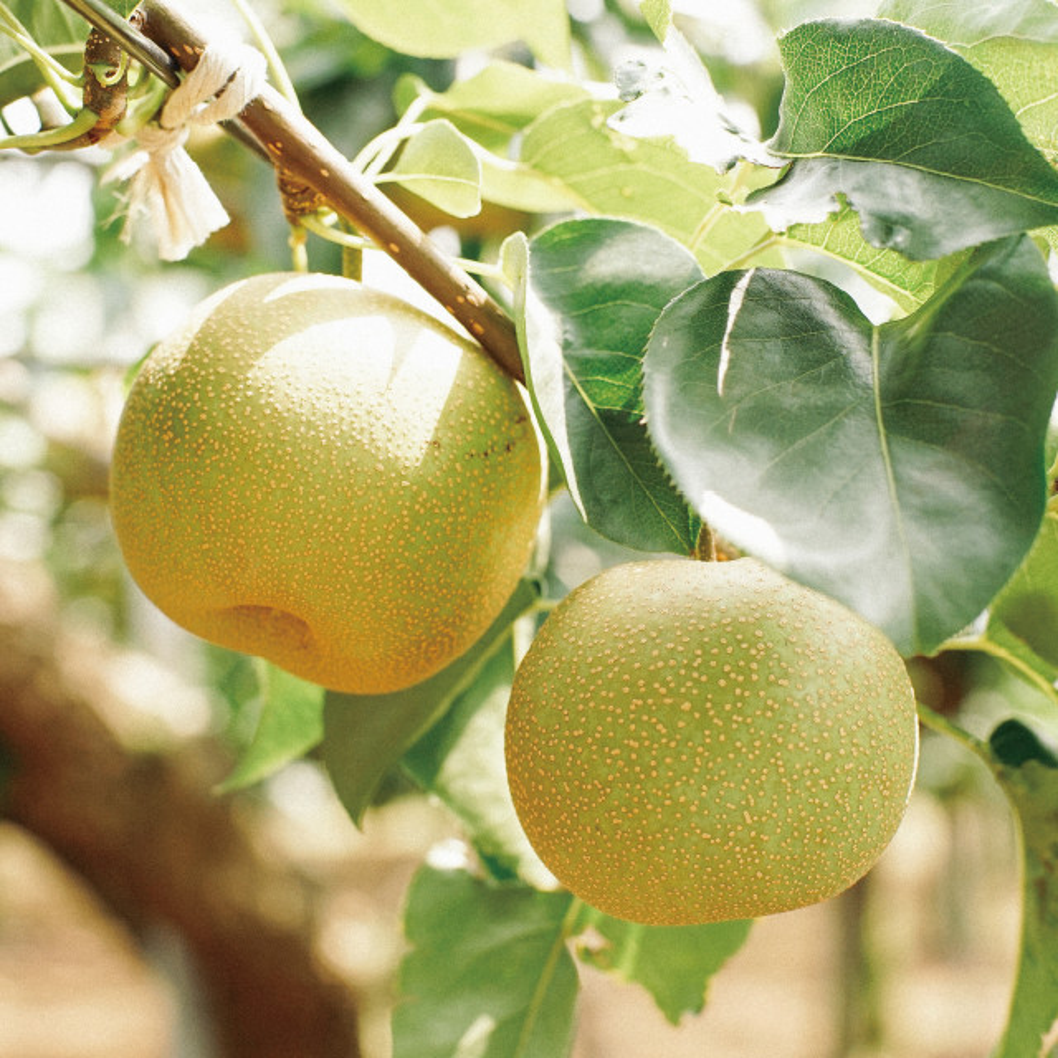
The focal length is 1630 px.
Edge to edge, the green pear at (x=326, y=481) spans 9.1 centimeters.
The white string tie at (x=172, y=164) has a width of 2.6 centimeters.
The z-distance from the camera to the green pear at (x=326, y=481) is 33.6 centimeters.
